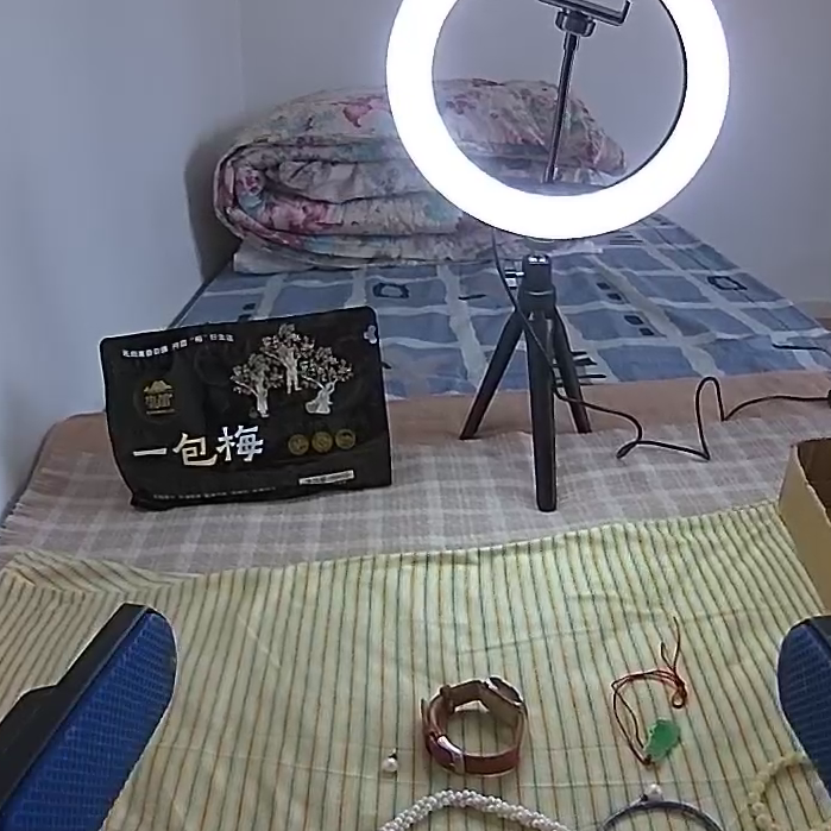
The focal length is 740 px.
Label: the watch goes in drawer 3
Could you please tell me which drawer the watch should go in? Drawer 3, please.
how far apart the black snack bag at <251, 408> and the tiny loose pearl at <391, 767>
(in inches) 12.7 inches
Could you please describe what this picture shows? A lit ring light and a packaged bag stand on a bed covered with several cloths, with a watch and some jewellery laid out in front and a rolled-up quilt behind.
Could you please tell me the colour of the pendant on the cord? It is green.
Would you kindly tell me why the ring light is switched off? The ring light is actually switched on and shining brightly.
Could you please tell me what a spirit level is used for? A spirit level is used to check whether a surface is perfectly horizontal or vertical.
